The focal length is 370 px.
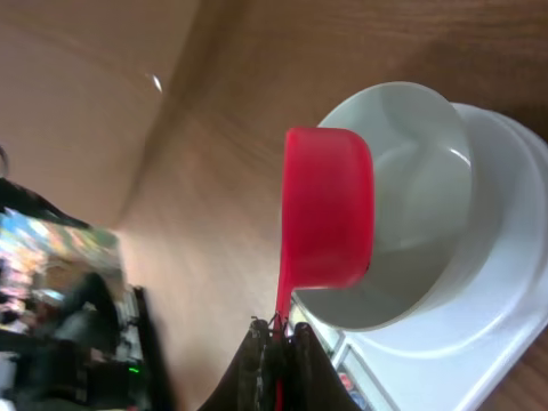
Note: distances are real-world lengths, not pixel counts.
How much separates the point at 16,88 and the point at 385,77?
82.3 centimetres

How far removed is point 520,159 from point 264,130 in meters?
0.325

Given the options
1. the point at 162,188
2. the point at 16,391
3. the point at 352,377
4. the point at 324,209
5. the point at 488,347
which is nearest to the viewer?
the point at 324,209

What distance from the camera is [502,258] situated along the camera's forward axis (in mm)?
158

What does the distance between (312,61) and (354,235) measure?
0.345m

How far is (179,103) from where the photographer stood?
2.591 ft

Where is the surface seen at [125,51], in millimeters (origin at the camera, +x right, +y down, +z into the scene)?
(-336, -348, 847)

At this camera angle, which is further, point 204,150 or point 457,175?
point 204,150

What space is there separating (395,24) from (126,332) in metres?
0.586

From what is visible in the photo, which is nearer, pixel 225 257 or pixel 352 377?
pixel 352 377

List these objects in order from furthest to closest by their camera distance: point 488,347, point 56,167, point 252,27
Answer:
1. point 56,167
2. point 252,27
3. point 488,347

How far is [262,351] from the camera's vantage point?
0.075 m

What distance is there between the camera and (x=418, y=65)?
0.919 ft

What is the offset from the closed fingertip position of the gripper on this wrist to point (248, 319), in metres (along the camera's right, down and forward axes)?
(-0.030, 0.083, 0.289)

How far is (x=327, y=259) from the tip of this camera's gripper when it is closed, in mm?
24

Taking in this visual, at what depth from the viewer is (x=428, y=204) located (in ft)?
0.638

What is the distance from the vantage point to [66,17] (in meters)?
0.780

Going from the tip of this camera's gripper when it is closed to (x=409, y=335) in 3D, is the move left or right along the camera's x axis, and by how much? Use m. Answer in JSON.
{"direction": "right", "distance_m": 0.067}

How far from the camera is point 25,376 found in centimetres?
42.9

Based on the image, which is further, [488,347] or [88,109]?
[88,109]

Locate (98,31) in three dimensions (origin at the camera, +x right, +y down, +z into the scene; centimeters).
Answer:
(-37.9, -37.7, 81.1)

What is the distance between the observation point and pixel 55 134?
0.873m

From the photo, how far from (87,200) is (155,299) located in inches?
19.18

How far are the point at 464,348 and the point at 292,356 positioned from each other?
131 millimetres

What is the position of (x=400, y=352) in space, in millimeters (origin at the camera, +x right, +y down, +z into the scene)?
(68, 79, 197)

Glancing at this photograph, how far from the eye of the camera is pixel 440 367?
186 millimetres

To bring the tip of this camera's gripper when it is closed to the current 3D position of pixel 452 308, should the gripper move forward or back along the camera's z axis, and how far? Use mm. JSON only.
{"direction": "forward", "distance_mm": 75}
